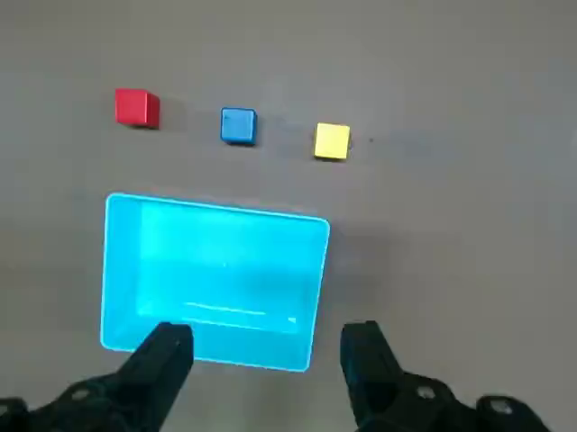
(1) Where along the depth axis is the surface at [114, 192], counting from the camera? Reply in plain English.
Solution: In camera coordinates, the surface at [114, 192] has a depth of 0.587 m.
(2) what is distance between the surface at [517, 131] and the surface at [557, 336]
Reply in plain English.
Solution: Going straight from the surface at [517, 131] to the surface at [557, 336] covers 0.382 m.
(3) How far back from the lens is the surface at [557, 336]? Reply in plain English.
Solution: The distance between the camera and the surface at [557, 336] comes out to 0.634 m.
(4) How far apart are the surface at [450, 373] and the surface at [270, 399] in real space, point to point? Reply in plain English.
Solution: The segment joining the surface at [450, 373] and the surface at [270, 399] has a length of 0.341 m.
